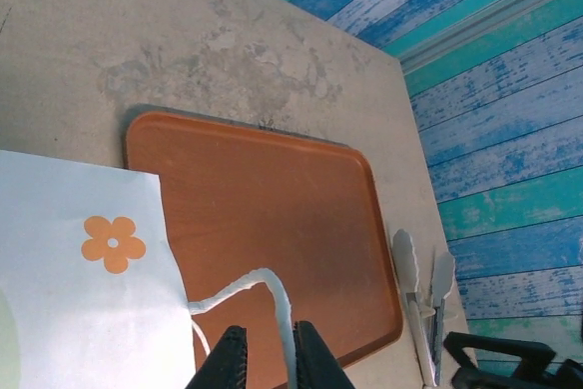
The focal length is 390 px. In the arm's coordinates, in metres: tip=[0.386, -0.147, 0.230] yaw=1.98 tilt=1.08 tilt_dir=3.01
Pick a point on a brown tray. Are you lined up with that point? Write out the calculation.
Brown tray: pixel (253, 197)
Going straight down, the gripper lands at: (32, 356)
Gap right in the picture ≈ 0.176 m
Gap up in the picture ≈ 0.157 m
Picture right, in the arm's axes = (cos(yaw), sin(yaw)) = (cos(1.98), sin(1.98)) = (-0.398, 0.917)
Picture up, in the arm's axes = (-sin(yaw), cos(yaw)) = (-0.917, -0.398)
Move = gap right * picture right + gap up * picture up = 0.176 * (-0.398, 0.917) + 0.157 * (-0.917, -0.398) = (-0.214, 0.099) m
New position = tip + move = (0.386, -0.147) + (-0.214, 0.099) = (0.172, -0.048) m
Distance to move = sqrt((-0.214)^2 + 0.099^2) = 0.236 m
Lined up (within 0.02 m)? 0.236 >= 0.02, so no
